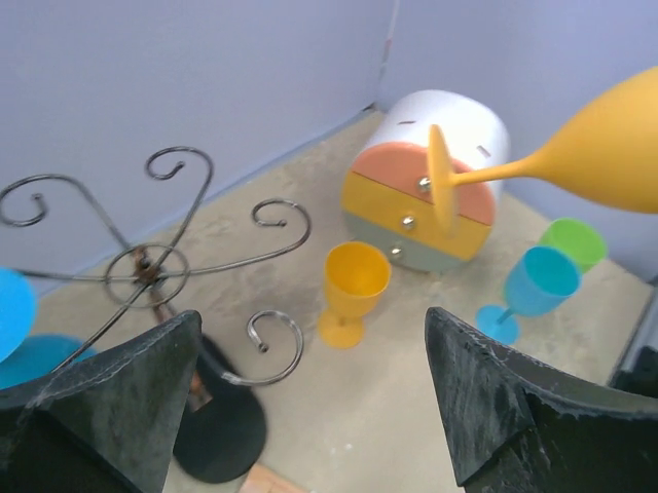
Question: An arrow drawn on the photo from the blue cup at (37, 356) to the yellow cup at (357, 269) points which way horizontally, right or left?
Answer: right

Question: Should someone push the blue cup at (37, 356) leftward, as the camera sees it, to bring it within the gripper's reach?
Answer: no

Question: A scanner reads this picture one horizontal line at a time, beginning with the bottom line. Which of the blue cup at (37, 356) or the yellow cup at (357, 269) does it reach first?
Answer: the blue cup

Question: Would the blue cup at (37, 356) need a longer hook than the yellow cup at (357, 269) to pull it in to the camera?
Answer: no

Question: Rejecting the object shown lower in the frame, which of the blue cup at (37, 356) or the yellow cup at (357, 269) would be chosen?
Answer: the yellow cup

